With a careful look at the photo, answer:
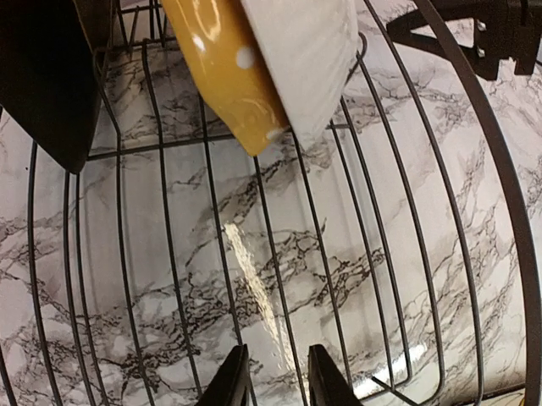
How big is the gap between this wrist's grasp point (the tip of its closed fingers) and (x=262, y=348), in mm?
89

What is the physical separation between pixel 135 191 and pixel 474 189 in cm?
29.8

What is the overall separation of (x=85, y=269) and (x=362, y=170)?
0.216 meters

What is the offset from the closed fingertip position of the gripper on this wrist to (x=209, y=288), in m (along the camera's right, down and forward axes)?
(-0.044, -0.002, 0.082)

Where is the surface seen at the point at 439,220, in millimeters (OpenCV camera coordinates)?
(141, 10, 219)

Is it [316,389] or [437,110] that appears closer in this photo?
[316,389]

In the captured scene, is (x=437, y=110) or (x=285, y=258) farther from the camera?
(x=437, y=110)

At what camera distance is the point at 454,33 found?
301mm

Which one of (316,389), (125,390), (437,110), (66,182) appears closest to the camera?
(316,389)

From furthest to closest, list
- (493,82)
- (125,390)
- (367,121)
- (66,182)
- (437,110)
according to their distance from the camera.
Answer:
(493,82) > (437,110) > (367,121) > (66,182) > (125,390)

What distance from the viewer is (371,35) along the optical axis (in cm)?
25.8

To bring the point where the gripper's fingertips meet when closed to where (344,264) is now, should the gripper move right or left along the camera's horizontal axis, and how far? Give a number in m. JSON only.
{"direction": "right", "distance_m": 0.047}

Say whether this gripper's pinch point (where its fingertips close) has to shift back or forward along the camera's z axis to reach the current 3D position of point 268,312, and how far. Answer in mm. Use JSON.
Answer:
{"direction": "forward", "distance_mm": 86}

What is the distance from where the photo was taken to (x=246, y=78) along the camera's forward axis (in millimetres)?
81

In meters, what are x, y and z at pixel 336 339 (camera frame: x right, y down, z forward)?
(0.042, 0.091, 0.182)

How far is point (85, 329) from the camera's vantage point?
15.2cm

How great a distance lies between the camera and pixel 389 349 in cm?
18.7

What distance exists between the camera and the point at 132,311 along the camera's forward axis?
16.2 centimetres

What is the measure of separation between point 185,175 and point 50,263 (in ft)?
0.392

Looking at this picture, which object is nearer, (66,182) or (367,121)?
(66,182)

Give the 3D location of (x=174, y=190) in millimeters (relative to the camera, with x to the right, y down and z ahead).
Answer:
(-69, -12, 185)

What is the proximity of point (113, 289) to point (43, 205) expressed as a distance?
0.086 m

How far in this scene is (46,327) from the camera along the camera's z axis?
0.145 meters

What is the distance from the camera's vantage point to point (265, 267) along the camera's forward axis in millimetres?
185

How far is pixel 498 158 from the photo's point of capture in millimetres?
105

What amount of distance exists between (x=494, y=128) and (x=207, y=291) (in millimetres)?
187
